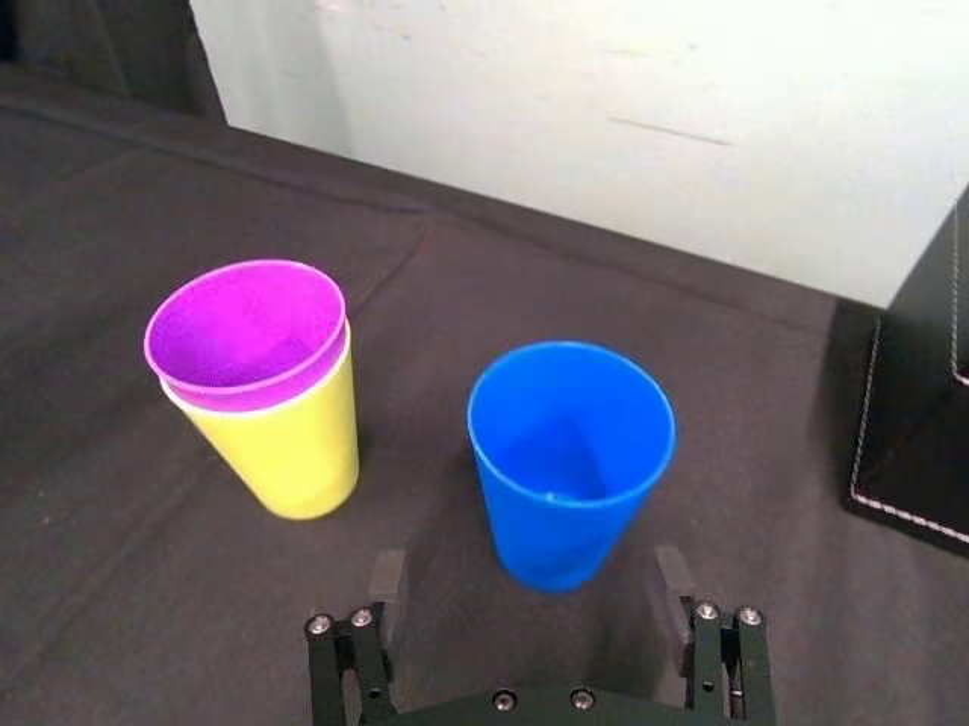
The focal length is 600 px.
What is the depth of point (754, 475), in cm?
26.5
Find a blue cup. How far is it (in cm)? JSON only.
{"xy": [570, 422], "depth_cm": 22.7}
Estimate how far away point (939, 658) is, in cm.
21.4
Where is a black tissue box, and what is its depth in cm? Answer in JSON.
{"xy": [910, 468], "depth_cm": 22.2}
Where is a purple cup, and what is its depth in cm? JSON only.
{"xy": [250, 333], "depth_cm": 22.9}
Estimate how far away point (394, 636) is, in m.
0.150
